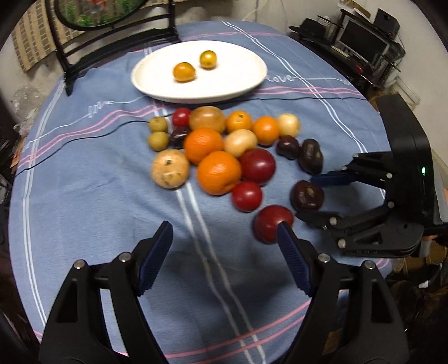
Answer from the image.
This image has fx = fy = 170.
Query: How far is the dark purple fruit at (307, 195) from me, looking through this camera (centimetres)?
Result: 17.7 centimetres
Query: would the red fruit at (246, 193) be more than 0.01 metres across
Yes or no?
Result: Yes
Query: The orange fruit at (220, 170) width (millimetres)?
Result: 45 millimetres
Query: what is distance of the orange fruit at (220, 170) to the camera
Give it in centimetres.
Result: 16.6 centimetres
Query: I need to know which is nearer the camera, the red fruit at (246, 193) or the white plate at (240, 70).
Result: The red fruit
